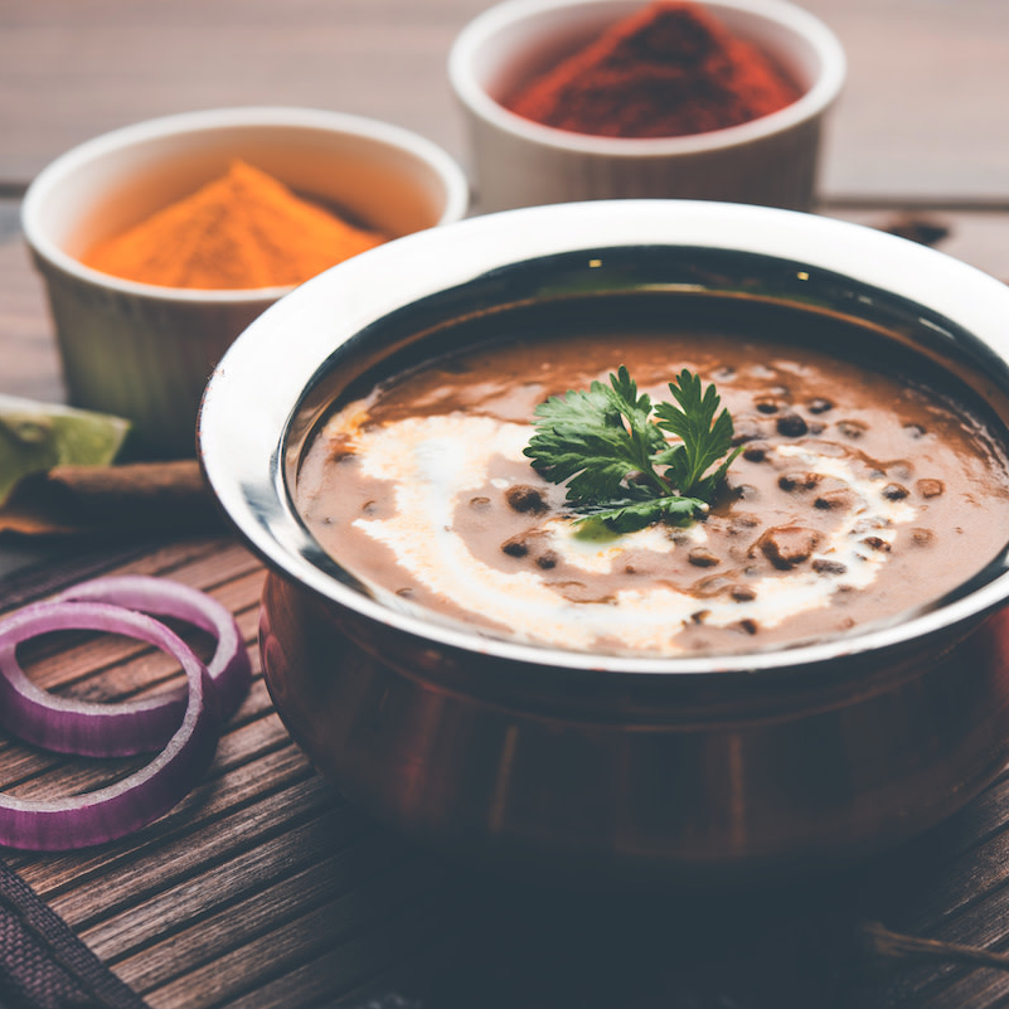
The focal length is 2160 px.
What's the minimum gripper opening that fits around the coriander leaf garnish? 3.4 cm
Which is at less depth: the coriander leaf garnish or the cinnamon stick? the coriander leaf garnish
How far into the scene is the copper serving bowl near <659, 714>, counting from the camera? 30.2 cm
